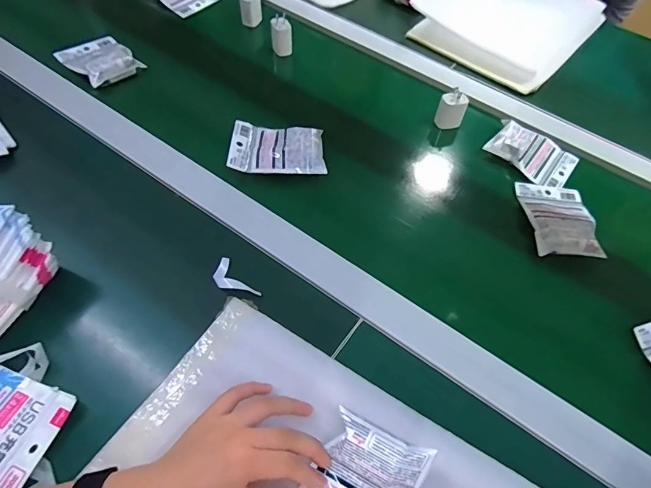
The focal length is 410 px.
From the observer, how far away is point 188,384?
0.400m

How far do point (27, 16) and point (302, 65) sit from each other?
1062mm

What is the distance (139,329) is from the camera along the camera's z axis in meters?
0.446

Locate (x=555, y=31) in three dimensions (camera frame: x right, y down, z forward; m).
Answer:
(0.436, -0.400, 0.760)

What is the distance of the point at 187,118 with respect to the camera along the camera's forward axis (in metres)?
1.000

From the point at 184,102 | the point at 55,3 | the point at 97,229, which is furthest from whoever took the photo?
the point at 55,3

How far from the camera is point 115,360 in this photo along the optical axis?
42.4 cm

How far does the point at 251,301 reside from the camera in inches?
17.87

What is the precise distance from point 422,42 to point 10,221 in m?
0.688

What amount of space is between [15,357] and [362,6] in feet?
2.744

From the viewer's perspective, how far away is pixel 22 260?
0.413 meters

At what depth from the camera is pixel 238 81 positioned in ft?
3.374

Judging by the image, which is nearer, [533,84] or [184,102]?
[533,84]

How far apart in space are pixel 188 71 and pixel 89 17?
765 mm

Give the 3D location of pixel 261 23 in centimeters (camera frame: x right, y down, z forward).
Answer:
(-12.1, -42.5, 81.3)

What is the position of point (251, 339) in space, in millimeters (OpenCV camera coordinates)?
(-76, 101, 428)

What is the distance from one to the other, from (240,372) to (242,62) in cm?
81.5

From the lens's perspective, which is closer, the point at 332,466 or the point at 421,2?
the point at 332,466

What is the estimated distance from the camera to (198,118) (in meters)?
1.032

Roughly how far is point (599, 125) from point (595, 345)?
47.0 cm

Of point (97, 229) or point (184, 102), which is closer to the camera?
point (97, 229)

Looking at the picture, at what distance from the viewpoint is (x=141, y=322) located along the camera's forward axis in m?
0.451

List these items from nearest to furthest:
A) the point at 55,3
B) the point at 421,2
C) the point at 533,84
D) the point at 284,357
the point at 284,357 → the point at 533,84 → the point at 421,2 → the point at 55,3
